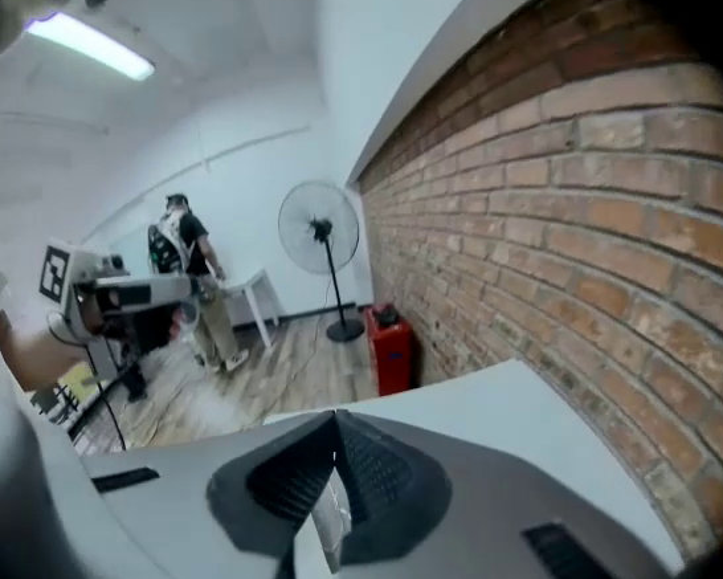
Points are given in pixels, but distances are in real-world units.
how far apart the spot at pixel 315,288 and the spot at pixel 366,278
My estimate is 23.3 in.

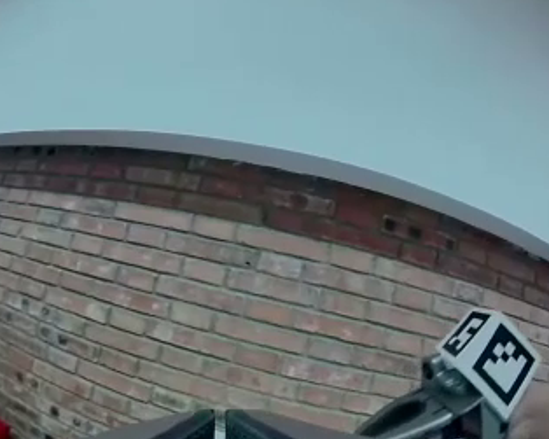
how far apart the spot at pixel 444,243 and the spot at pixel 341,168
My estimate is 14.9 in.

